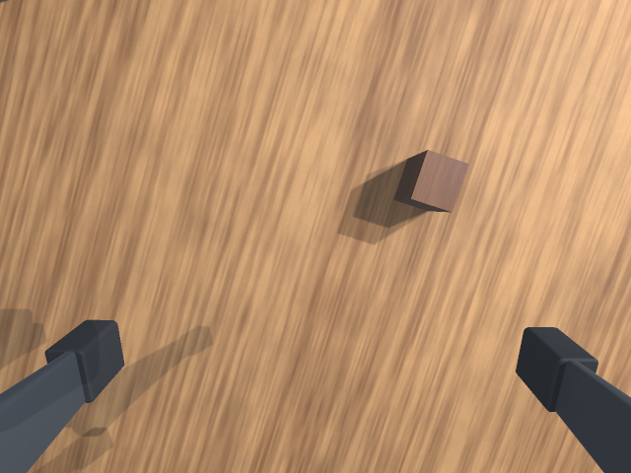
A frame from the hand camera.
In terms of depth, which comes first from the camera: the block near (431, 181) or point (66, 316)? The block near (431, 181).
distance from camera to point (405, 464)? 279 millimeters.
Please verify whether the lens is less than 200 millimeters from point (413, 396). Nope.
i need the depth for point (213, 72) 245 millimeters.
